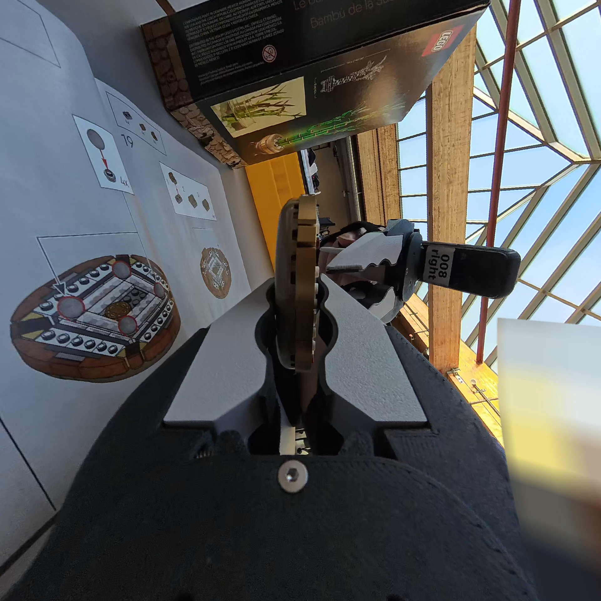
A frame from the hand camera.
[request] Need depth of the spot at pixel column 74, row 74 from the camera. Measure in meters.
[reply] 0.10 m
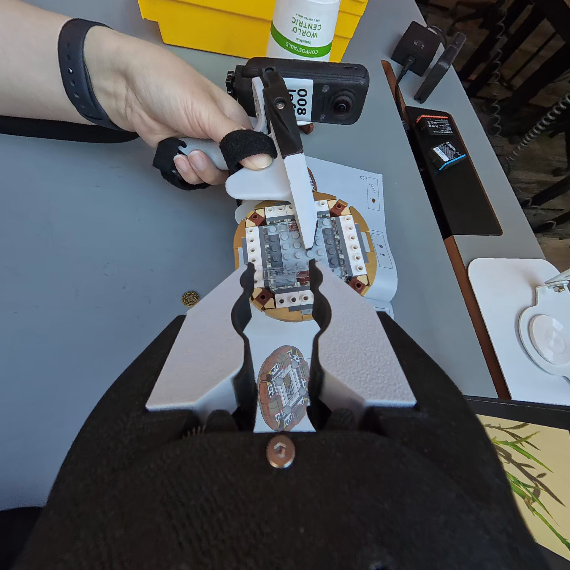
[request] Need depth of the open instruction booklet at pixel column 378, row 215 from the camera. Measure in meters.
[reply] 0.32 m
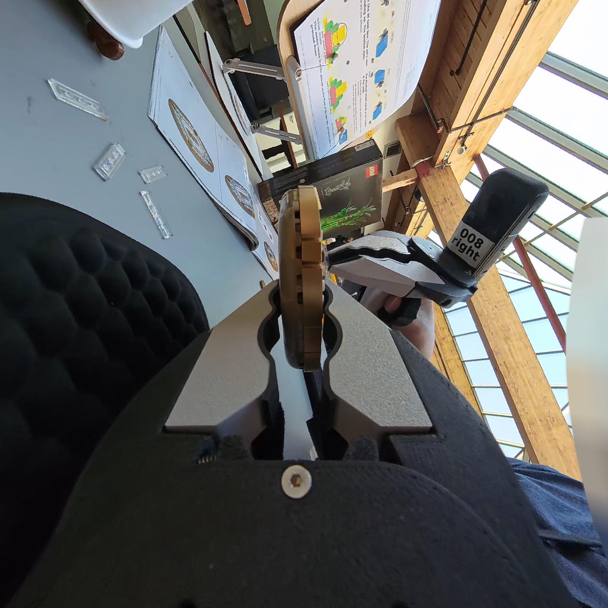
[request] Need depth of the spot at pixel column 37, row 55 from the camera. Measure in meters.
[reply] 0.12 m
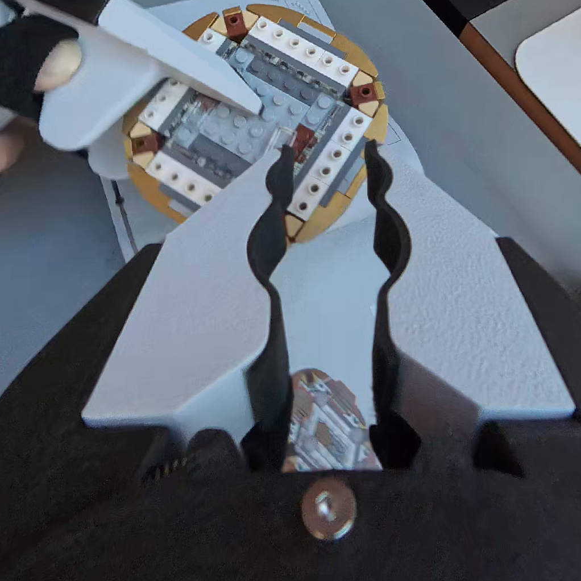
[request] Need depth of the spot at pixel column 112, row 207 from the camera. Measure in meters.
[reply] 0.25 m
